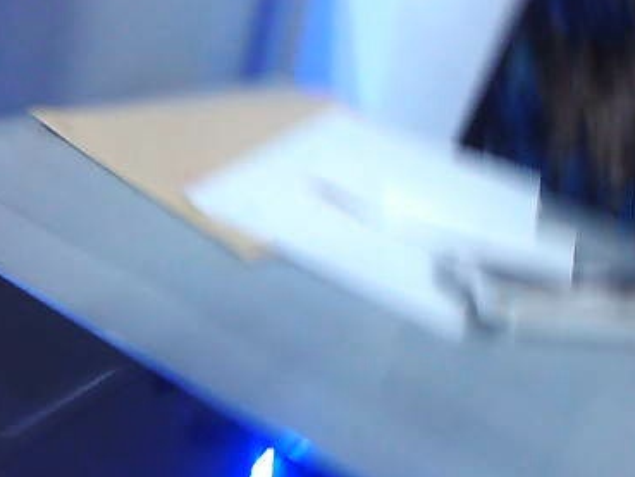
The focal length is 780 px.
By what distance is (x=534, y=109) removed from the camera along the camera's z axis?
658 millimetres

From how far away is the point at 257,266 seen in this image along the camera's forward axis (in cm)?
32.1

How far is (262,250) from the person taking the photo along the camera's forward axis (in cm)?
33.1

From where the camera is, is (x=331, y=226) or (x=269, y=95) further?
(x=269, y=95)

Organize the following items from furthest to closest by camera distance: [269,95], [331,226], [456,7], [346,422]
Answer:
[456,7] > [269,95] > [331,226] > [346,422]

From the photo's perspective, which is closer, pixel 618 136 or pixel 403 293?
pixel 403 293

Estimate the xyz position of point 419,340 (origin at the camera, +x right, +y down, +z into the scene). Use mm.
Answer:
(39, 39, 300)

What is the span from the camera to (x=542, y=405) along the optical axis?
27.8 cm

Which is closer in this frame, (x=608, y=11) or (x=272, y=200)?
(x=272, y=200)

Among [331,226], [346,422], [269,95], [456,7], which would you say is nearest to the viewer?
[346,422]

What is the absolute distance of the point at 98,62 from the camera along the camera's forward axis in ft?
2.304

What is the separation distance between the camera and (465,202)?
0.433 meters

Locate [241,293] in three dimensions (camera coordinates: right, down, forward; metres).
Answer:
(-0.028, 0.021, 0.300)

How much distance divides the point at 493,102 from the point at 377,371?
0.449m

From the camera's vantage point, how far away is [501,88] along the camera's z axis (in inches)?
26.33

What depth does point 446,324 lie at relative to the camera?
0.315m

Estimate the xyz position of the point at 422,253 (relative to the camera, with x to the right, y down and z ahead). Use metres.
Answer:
(0.049, 0.007, 0.363)

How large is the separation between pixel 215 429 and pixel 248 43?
0.664 meters

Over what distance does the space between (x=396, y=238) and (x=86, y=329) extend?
15.5 centimetres

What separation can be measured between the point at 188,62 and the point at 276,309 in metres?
0.547

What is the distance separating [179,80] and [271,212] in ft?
1.526

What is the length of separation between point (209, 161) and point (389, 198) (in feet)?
0.304

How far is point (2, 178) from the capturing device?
337mm
